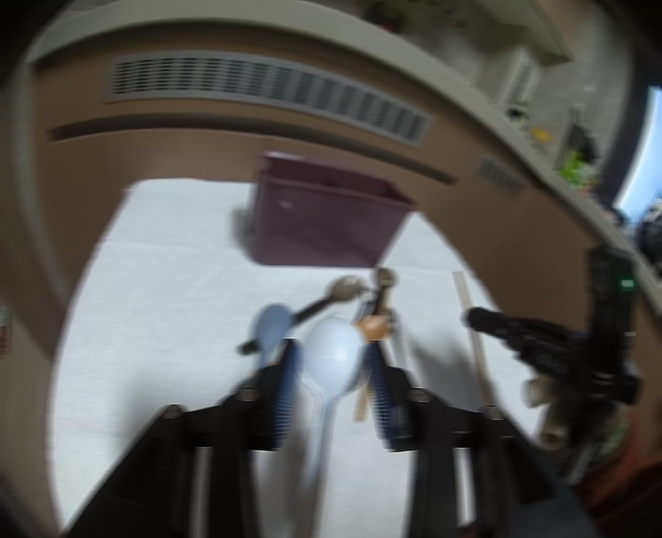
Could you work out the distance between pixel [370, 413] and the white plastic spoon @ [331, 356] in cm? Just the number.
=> 11.2
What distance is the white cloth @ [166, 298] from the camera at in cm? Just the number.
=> 20.2
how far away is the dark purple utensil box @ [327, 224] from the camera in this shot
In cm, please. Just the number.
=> 26.5
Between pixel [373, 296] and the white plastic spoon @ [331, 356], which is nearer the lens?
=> white plastic spoon @ [331, 356]
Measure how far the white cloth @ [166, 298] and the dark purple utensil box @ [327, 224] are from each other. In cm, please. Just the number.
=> 18.1
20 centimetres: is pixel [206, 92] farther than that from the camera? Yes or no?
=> yes
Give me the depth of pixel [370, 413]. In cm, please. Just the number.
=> 19.4
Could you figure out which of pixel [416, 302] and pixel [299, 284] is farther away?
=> pixel [416, 302]
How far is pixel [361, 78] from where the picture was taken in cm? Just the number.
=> 31.7
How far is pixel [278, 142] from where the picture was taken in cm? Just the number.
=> 37.1
